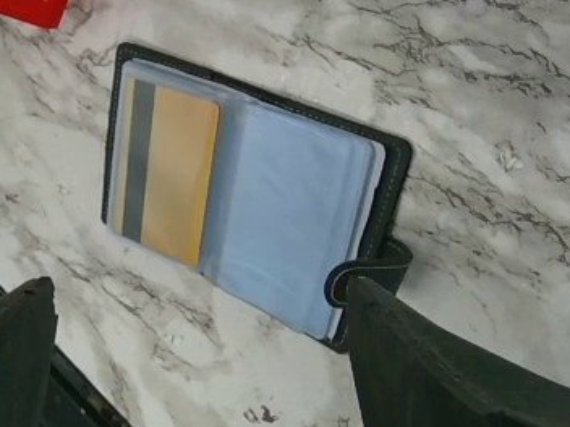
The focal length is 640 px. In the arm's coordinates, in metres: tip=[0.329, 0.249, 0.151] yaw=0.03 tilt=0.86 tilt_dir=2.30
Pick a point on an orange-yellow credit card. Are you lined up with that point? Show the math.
Orange-yellow credit card: at (170, 130)
Going straight down, the gripper lands at: (414, 185)
Offset right in the image: about -0.114 m
Offset up in the image: about 0.016 m
Image right, in the arm's axes = (cos(yaw), sin(yaw)) = (cos(0.03), sin(0.03)) = (1.000, 0.030)
Image up, in the arm's axes = (-sin(yaw), cos(yaw)) = (-0.030, 1.000)
Move = offset right * image right + offset up * image up = -0.114 * (1.000, 0.030) + 0.016 * (-0.030, 1.000) = (-0.114, 0.013) m
Target = tip + move = (0.329, 0.249) + (-0.114, 0.013) = (0.215, 0.262) m
Distance to move = sqrt((-0.114)^2 + 0.013^2) = 0.115 m
Lined up (within 0.02 m)? 0.115 >= 0.02, so no
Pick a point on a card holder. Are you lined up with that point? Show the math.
Card holder: at (267, 191)
Going straight down, the gripper lands at: (414, 185)
Offset right in the image: about -0.063 m
Offset up in the image: about -0.008 m
Image right, in the arm's axes = (cos(yaw), sin(yaw)) = (cos(0.03), sin(0.03)) = (1.000, 0.030)
Image up, in the arm's axes = (-sin(yaw), cos(yaw)) = (-0.030, 1.000)
Move = offset right * image right + offset up * image up = -0.063 * (1.000, 0.030) + (-0.008) * (-0.030, 1.000) = (-0.063, -0.010) m
Target = tip + move = (0.329, 0.249) + (-0.063, -0.010) = (0.266, 0.239) m
Distance to move = sqrt((-0.063)^2 + (-0.010)^2) = 0.064 m
Lined up (within 0.02 m)? 0.064 >= 0.02, so no
